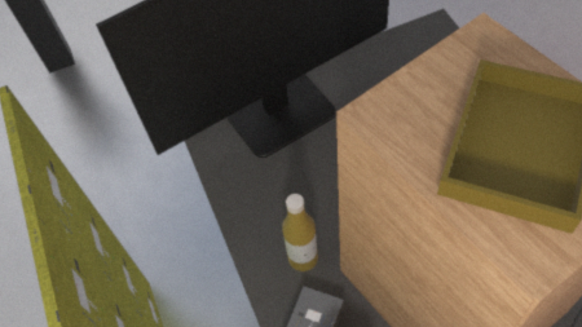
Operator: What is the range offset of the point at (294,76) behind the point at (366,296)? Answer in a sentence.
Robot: That's about 194 mm.
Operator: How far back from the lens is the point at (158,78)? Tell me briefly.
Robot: Approximately 1146 mm.
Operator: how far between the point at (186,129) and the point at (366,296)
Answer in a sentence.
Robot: It's about 499 mm.
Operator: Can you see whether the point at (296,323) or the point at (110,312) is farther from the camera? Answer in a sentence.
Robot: It would be the point at (110,312).
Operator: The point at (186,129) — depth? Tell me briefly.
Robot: Roughly 1295 mm.
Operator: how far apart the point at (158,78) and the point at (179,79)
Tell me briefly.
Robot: Estimated: 46 mm.
